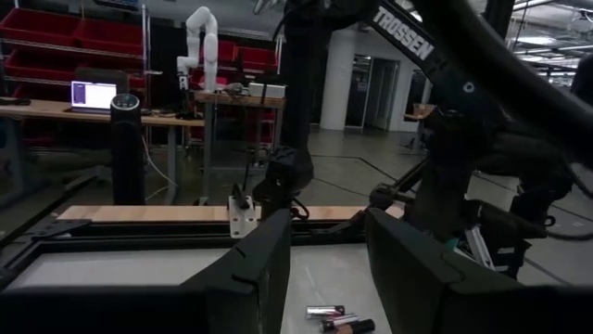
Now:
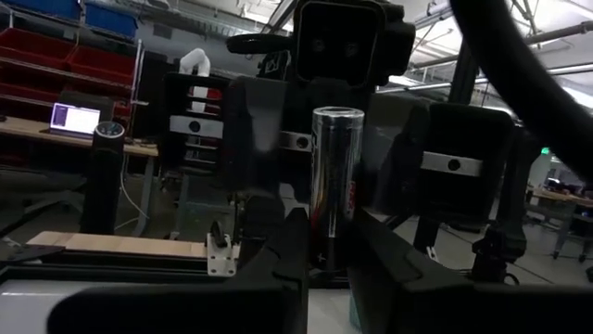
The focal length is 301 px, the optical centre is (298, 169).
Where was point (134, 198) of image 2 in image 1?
[161, 167]
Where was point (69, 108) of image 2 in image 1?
[86, 84]
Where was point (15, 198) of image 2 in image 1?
[55, 176]
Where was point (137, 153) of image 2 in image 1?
[157, 123]
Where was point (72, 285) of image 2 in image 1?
[102, 255]
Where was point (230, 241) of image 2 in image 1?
[252, 202]
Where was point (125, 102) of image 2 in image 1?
[139, 73]
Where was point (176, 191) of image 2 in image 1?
[201, 158]
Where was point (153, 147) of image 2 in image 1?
[171, 116]
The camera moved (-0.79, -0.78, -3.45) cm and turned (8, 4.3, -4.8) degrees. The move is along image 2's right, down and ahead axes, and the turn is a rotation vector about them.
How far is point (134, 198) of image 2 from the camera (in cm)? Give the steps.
Match in image 1: (161, 167)
Lens distortion: small
Corrected for the turn = (161, 167) rotated by (-8, -4.3, 4.8) degrees = (131, 197)
Disparity in x = 131 - 134 = -3 px, too small to triangulate
Depth by eye ≈ 294.6 cm
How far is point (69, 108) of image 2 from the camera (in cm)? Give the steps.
Match in image 1: (86, 84)
Lens distortion: small
Corrected for the turn = (86, 84) rotated by (-8, -4.3, 4.8) degrees = (65, 106)
Disparity in x = 65 - 69 = -4 px, too small to triangulate
Depth by eye ≈ 244.1 cm
